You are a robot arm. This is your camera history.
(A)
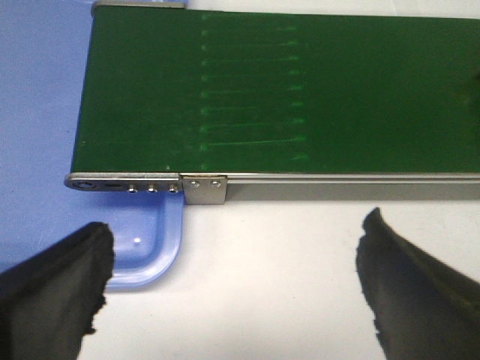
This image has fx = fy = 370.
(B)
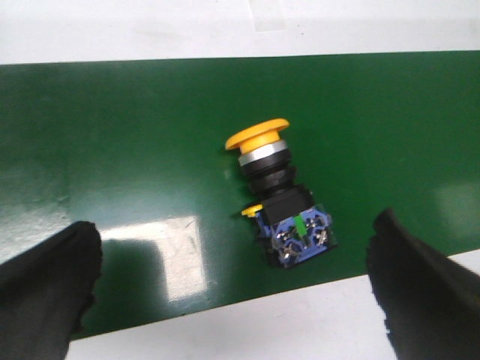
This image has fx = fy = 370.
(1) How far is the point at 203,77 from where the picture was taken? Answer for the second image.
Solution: About 23.6 centimeters.
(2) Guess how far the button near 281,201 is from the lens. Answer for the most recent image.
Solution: About 20.0 centimeters from the camera.
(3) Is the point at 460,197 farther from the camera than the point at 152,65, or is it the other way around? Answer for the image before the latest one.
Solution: Looks like the point at 460,197.
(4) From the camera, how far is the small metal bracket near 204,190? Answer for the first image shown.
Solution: Approximately 28.9 centimeters.
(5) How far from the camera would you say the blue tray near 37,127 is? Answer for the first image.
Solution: Depth: 33.9 centimeters.
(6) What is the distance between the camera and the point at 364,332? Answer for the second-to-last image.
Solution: That's 30.3 centimeters.
